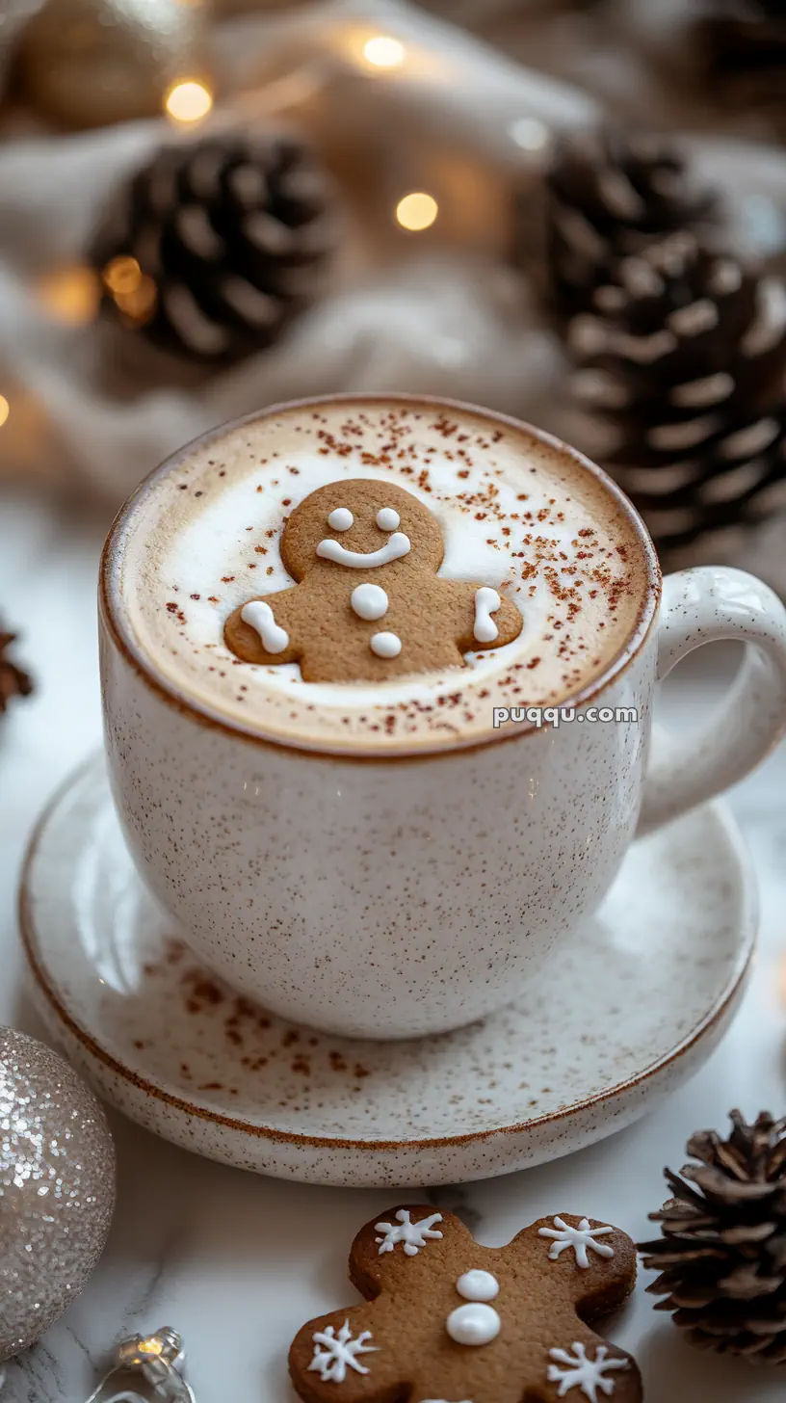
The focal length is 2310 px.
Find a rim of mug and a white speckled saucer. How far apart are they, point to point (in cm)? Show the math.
Rim of mug: pixel (334, 748), depth ≈ 37.1 cm
White speckled saucer: pixel (386, 1089), depth ≈ 41.7 cm
Offset in the image plane ≈ 6.3 cm
Depth offset = 41.7 − 37.1 = 4.6 cm
Straight-line distance = √(offset in the image plane² + depth offset²) = √(6.3² + 4.6²) = 7.8 cm
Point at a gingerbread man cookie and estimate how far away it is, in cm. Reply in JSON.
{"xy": [368, 594], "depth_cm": 39.6}
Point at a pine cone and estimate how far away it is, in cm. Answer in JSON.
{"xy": [218, 245], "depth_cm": 58.7}
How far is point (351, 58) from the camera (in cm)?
63.0
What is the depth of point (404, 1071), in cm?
42.2
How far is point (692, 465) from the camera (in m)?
0.537
